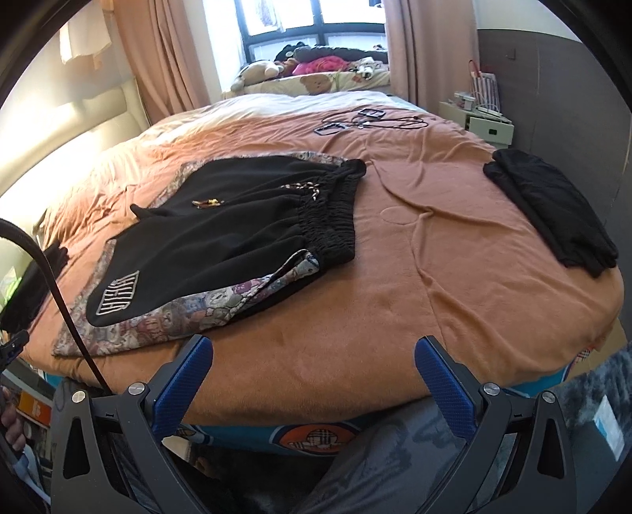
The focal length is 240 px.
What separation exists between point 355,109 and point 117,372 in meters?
1.066

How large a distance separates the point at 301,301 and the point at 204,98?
1.810 m

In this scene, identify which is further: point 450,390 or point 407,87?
point 407,87

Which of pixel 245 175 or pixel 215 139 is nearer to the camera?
pixel 245 175

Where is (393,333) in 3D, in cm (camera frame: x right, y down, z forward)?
(7.8, 6.2, 23.0)

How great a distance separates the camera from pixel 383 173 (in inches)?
17.60

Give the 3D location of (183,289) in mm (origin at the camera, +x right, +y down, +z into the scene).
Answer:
(-170, 25, 295)

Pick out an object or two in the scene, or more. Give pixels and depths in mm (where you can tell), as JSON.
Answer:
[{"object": "small nightstand", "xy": [477, 123], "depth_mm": 970}, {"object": "pants", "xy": [221, 222], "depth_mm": 374}, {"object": "gathered waistband", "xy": [327, 218]}]

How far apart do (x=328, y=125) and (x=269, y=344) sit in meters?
0.700

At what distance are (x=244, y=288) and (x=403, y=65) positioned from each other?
5.504 feet

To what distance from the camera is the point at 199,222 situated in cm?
39.8

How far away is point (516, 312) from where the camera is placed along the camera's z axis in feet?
0.697

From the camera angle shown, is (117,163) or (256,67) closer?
(117,163)

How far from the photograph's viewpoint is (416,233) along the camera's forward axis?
1.040 feet

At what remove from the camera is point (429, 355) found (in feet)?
0.318

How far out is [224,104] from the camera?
1.196 m

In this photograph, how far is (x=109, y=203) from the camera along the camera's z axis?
2.182ft

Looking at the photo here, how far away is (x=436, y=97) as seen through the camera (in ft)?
3.911
